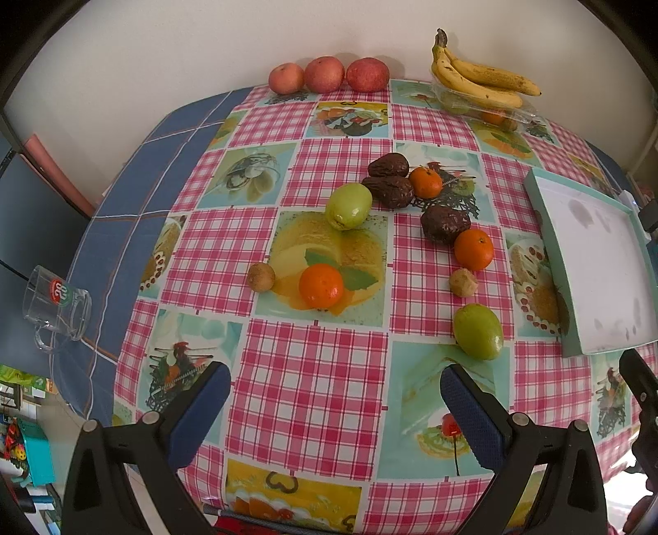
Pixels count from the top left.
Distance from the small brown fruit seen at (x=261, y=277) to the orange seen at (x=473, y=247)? 18.5cm.
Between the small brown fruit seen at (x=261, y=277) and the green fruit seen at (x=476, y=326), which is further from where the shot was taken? The small brown fruit.
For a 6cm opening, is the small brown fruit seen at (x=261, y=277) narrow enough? Yep.
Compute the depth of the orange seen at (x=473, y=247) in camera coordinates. 19.2cm.
